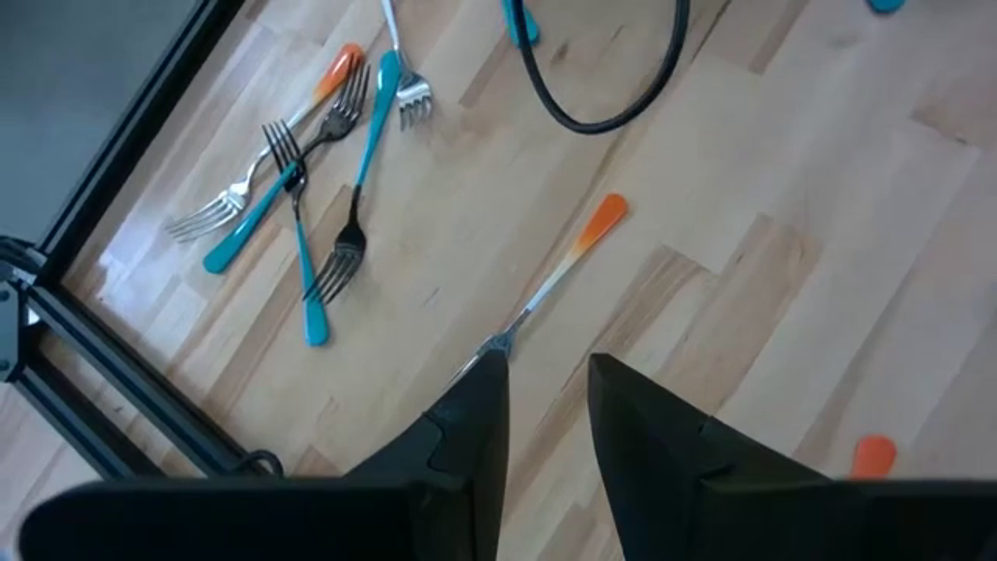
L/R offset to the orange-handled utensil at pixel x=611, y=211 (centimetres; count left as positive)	-6.1
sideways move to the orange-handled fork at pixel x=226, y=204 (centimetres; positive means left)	+23.4
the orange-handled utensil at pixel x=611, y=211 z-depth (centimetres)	33.5
